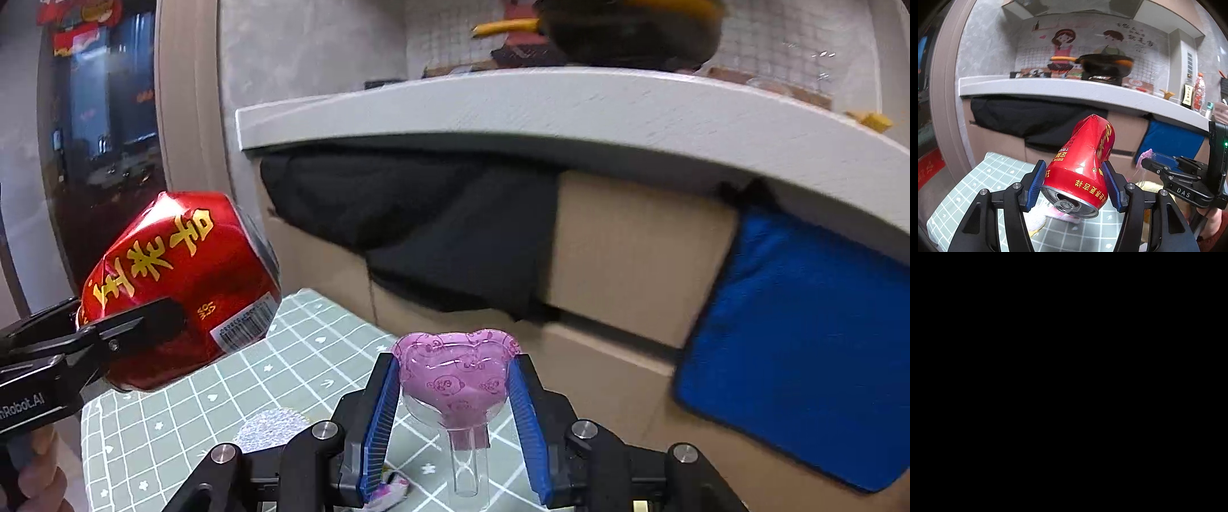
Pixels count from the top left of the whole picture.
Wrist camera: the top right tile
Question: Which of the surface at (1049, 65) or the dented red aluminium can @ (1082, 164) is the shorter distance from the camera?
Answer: The dented red aluminium can @ (1082, 164)

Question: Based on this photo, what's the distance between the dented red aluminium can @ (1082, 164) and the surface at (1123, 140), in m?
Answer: Approx. 0.333 meters

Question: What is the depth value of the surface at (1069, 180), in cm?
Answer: Approx. 9.5 centimeters

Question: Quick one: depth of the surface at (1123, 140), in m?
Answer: Approx. 0.391 meters

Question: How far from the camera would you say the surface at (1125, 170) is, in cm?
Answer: Approx. 43.1 centimeters

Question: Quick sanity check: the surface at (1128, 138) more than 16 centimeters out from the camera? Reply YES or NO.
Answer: YES

